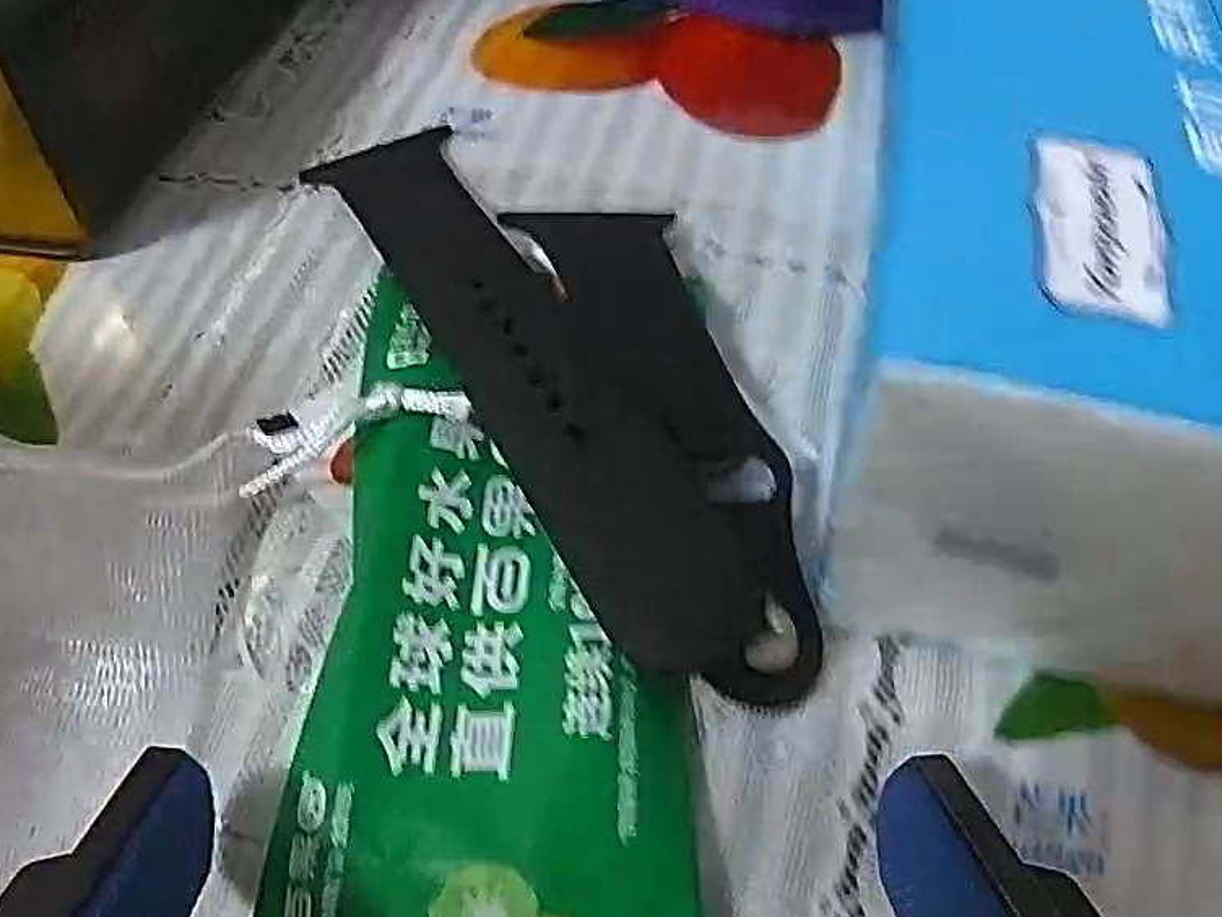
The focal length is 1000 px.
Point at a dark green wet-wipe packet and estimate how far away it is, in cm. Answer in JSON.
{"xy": [483, 841], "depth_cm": 11.3}
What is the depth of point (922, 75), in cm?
11.5
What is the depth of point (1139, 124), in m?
0.10
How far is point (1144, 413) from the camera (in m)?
0.08
